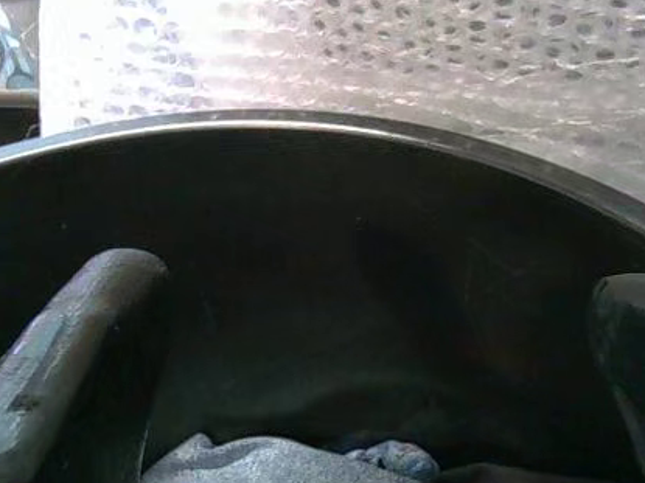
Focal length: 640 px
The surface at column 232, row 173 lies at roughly 210 mm from the camera.
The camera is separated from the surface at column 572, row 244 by 172 mm.
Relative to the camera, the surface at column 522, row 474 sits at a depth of 221 mm.
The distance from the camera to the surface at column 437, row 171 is 188 mm.
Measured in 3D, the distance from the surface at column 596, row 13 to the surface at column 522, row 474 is 154 mm.
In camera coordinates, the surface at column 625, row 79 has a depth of 153 mm.
